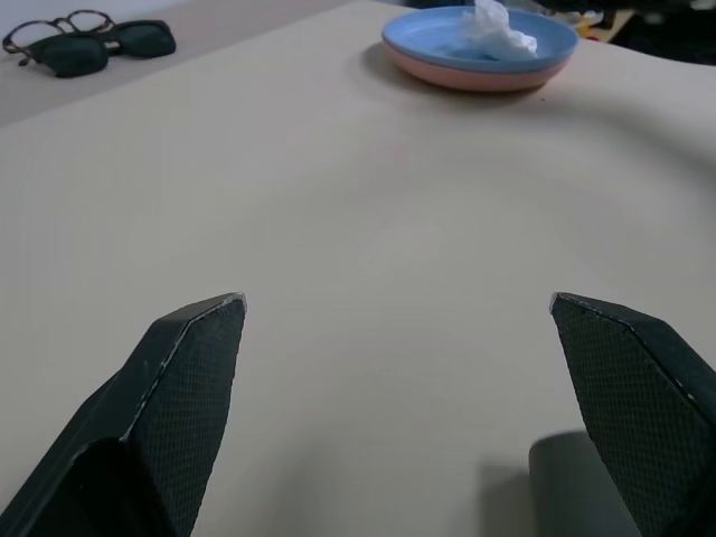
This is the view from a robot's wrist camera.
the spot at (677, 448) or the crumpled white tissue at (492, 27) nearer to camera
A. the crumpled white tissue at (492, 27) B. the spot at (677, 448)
B
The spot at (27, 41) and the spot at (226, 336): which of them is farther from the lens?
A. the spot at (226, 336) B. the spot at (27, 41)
B
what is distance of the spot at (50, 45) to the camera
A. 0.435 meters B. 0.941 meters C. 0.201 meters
A
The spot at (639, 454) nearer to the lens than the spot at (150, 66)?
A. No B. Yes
B
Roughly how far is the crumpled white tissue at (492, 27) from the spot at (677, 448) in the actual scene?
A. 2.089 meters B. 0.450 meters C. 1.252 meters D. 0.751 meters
B
